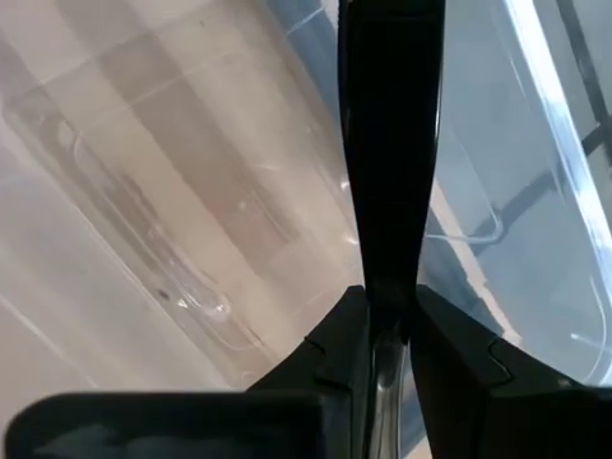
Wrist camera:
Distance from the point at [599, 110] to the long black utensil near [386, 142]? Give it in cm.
184.2 centimetres
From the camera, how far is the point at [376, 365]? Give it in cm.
9.8 centimetres
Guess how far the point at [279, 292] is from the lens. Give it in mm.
263 millimetres
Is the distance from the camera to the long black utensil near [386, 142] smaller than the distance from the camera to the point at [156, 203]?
Yep
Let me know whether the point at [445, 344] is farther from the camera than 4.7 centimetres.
Yep
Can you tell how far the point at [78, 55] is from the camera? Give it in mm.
215 millimetres
